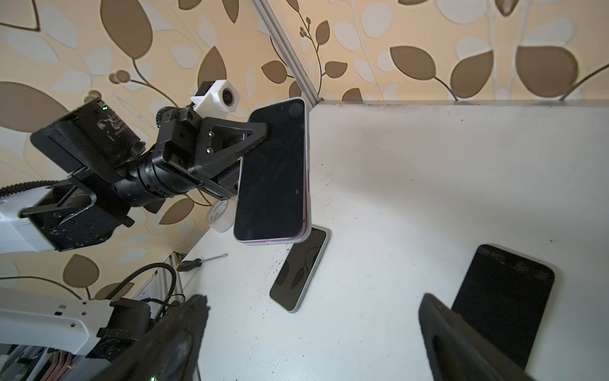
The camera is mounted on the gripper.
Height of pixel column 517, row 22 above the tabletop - 0.12 meters.
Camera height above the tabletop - 0.34 meters.
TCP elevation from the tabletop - 0.25 meters.
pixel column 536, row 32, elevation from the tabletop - 0.10 meters.
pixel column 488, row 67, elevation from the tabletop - 0.05 meters.
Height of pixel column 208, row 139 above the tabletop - 0.28 meters.
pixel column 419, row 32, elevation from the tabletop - 0.14 meters.
